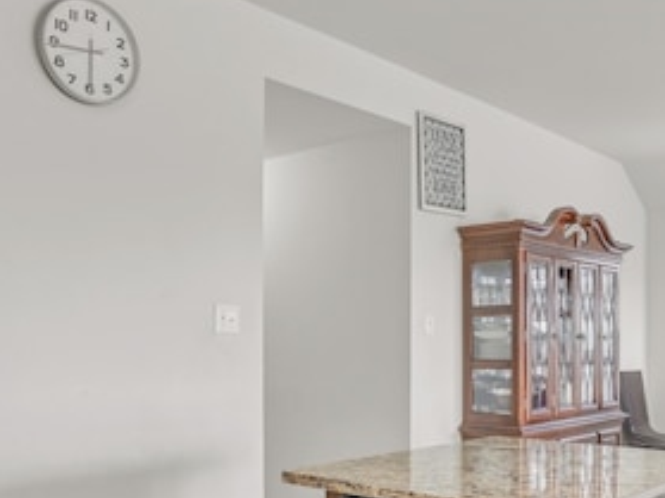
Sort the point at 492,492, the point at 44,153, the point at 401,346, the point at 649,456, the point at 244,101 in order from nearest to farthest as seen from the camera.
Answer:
the point at 492,492
the point at 649,456
the point at 44,153
the point at 244,101
the point at 401,346

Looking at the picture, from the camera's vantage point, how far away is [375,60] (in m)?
4.04

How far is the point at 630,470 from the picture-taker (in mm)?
2009

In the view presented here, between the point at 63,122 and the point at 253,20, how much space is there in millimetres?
1004

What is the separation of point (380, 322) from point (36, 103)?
209 cm

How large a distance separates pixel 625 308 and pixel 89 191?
4.79 meters

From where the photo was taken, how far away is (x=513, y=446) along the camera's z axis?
8.24ft

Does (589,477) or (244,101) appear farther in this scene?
(244,101)

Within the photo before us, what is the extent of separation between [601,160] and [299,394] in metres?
3.07

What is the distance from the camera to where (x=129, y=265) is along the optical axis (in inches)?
118

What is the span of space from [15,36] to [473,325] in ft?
8.76

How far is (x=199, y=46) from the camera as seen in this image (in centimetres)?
328

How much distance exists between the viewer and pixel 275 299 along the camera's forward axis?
487 cm

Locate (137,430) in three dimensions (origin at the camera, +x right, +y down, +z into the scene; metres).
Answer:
(-0.70, 0.66, 2.95)

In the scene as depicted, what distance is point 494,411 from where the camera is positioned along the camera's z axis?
4297 millimetres

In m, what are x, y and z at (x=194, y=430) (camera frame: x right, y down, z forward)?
(-0.53, 0.70, 3.12)

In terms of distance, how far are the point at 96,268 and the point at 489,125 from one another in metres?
2.70

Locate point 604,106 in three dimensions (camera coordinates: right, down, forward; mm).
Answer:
(1633, -849, 4784)

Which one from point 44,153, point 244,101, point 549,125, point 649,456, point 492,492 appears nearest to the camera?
point 492,492

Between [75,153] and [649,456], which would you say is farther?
[75,153]

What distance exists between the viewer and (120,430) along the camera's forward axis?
2.90 metres

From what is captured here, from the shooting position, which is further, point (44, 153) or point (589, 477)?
point (44, 153)

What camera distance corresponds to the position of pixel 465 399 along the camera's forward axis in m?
4.40
